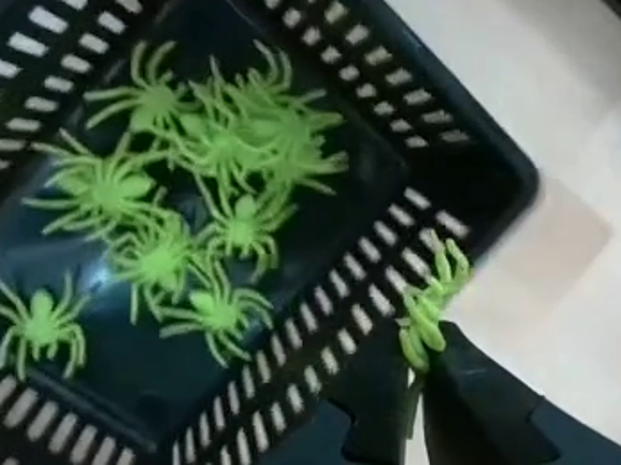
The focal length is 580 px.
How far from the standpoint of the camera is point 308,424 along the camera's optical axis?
6.8 centimetres

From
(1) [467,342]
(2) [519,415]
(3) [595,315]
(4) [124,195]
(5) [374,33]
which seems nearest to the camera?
(2) [519,415]

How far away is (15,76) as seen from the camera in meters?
0.137

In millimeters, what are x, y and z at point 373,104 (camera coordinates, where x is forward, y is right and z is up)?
(166, 18, 36)

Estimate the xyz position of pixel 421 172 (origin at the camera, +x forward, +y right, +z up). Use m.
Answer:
(0.174, 0.034, 0.018)

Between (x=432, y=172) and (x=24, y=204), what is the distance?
0.381ft

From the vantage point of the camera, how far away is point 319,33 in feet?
0.498

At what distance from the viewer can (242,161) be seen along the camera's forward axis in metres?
0.170

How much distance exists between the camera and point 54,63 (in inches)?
5.77

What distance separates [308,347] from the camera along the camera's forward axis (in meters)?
0.166

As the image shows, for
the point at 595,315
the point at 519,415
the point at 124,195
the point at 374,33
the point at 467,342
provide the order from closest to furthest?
1. the point at 519,415
2. the point at 467,342
3. the point at 374,33
4. the point at 124,195
5. the point at 595,315

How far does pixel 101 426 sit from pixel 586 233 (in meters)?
0.174

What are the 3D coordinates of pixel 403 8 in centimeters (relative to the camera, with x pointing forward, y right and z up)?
(17.6, 2.8, 6.8)

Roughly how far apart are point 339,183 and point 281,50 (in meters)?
0.041

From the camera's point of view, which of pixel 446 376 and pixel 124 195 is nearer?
pixel 446 376

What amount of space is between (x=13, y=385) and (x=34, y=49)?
0.100 metres

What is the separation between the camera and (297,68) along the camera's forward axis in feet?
0.559

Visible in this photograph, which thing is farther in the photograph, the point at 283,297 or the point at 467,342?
the point at 283,297

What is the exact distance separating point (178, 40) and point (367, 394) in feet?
0.412

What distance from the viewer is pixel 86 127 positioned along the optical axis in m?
0.168

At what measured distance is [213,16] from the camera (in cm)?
16.7

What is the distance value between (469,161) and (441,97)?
0.021m

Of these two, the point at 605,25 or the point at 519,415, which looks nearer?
the point at 519,415
